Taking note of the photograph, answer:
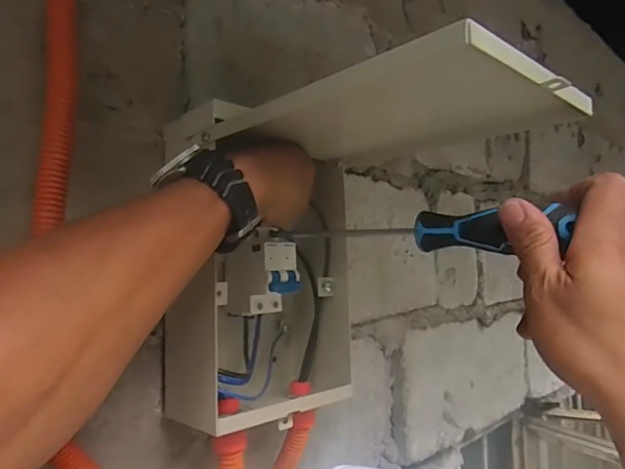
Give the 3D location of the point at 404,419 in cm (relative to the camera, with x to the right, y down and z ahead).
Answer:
(12.9, 25.8, 66.2)

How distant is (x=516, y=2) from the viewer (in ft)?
3.18

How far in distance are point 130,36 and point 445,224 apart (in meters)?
0.31

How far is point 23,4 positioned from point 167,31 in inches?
4.84

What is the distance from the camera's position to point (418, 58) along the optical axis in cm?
23.0

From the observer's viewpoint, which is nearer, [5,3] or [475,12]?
[5,3]

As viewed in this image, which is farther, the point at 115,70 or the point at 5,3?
the point at 115,70

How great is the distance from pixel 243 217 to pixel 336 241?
6.63 inches

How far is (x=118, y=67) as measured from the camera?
0.41 m

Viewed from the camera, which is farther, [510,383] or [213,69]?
[510,383]

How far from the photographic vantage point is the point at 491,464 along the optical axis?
114.1 cm

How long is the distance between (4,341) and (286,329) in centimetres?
32.1

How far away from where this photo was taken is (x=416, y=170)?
2.260ft

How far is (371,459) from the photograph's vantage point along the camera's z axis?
1.994 feet

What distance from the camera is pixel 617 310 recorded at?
0.23 meters

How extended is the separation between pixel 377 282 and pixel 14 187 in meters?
0.42

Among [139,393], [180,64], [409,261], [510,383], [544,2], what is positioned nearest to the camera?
[139,393]

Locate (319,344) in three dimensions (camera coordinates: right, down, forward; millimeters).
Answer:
(7, 107, 463)

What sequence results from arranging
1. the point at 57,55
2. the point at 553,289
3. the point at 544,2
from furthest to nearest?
the point at 544,2 > the point at 57,55 > the point at 553,289

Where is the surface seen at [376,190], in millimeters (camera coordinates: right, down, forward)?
(85, -59, 630)

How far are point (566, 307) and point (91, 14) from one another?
406 mm

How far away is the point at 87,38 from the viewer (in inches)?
15.16

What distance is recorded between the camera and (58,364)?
0.20 metres
